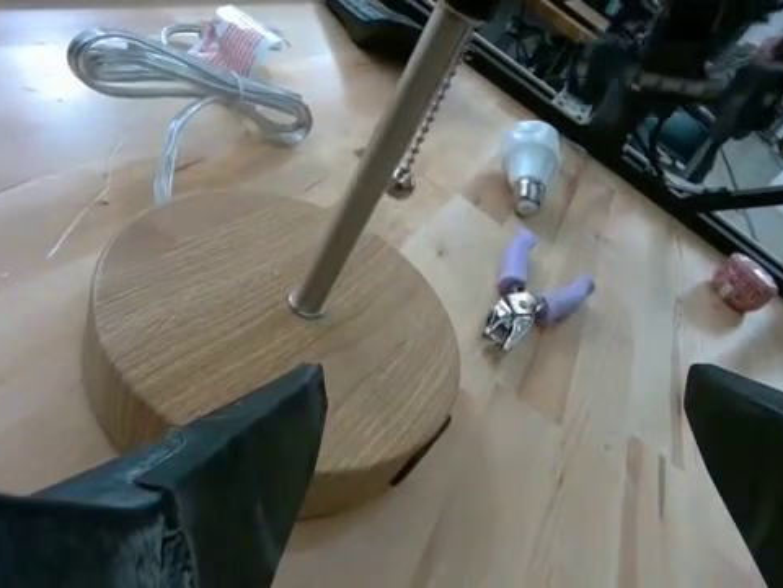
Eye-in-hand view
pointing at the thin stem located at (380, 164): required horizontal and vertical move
Left 37 millimetres, up 38 millimetres
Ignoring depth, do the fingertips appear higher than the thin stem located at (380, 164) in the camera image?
No
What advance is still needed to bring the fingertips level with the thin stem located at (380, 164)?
76 millimetres
